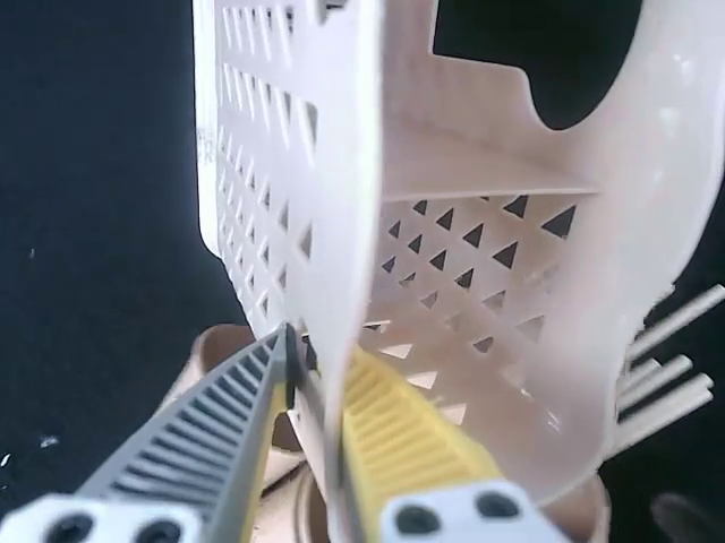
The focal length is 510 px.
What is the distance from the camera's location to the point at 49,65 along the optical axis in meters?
0.267

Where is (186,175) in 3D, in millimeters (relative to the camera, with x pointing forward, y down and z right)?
(264, -46, -84)

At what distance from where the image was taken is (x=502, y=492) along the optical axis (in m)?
0.077

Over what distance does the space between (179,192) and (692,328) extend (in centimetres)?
26.0

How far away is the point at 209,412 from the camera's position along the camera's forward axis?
97 mm

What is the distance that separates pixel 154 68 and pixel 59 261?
11.4 cm

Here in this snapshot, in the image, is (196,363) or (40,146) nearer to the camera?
(196,363)

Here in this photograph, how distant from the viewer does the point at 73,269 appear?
27.6 centimetres

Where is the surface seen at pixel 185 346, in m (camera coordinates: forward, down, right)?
(0.274, 0.043, -0.087)

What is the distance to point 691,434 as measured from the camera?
256 millimetres

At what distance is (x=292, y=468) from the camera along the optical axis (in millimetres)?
227

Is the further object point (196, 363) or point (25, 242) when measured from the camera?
point (25, 242)

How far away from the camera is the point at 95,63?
10.35 inches

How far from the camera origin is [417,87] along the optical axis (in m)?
0.226

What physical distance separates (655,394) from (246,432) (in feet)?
0.773

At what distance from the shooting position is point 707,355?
0.247 m

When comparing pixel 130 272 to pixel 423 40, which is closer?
pixel 423 40

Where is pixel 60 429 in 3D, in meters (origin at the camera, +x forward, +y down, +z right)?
(0.288, 0.092, -0.161)

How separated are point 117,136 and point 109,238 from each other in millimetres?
53

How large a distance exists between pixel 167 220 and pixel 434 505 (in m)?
0.227

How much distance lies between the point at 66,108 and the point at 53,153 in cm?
2.4
